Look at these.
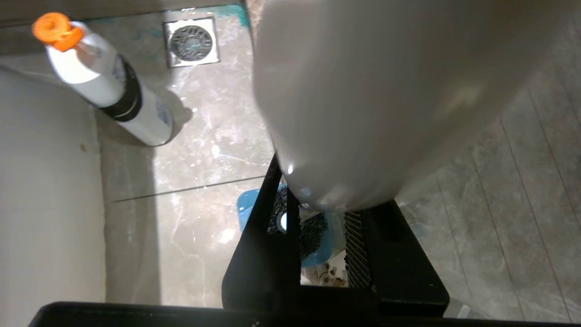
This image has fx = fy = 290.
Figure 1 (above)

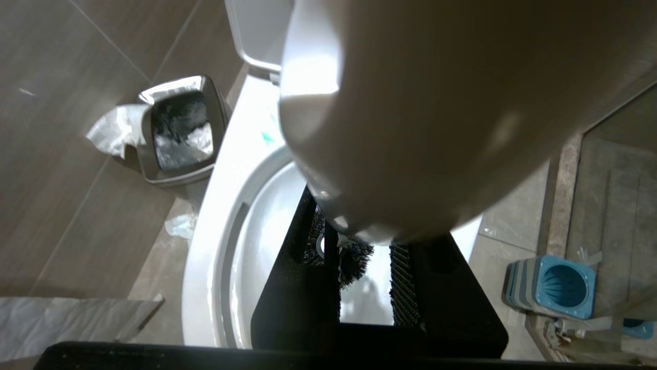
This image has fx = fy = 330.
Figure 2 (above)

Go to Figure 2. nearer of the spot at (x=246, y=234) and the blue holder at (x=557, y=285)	the spot at (x=246, y=234)
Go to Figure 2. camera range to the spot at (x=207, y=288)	43.9 centimetres
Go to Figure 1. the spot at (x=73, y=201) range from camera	44.1 centimetres
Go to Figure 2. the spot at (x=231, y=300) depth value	47.7 centimetres
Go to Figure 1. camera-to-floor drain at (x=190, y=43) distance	59.1 centimetres
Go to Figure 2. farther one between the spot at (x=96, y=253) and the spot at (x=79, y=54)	the spot at (x=96, y=253)
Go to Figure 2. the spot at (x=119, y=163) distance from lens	71.0 centimetres
